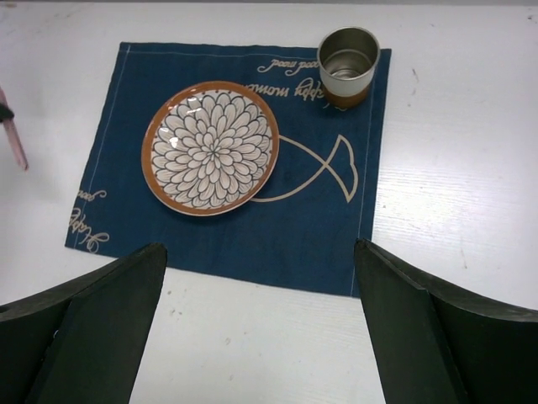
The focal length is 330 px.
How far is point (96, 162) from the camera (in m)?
0.540
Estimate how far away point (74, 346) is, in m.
0.080
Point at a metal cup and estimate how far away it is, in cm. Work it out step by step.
Pixel: (348, 52)
Edge pixels: (348, 27), (348, 107)
Apparent size = 107 - 27 = 80 px
True size ≈ 10.3 cm
Distance = focal length · true size / apparent size = 330 · 10.3 / 80 = 42.5 cm
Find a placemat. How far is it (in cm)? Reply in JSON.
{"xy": [290, 237], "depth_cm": 45.8}
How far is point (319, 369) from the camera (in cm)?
41.8
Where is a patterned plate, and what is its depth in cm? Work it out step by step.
Pixel: (210, 147)
Edge pixels: (142, 148), (277, 148)
Apparent size = 277 - 142 = 135 px
True size ≈ 20.3 cm
Distance = focal length · true size / apparent size = 330 · 20.3 / 135 = 49.6 cm
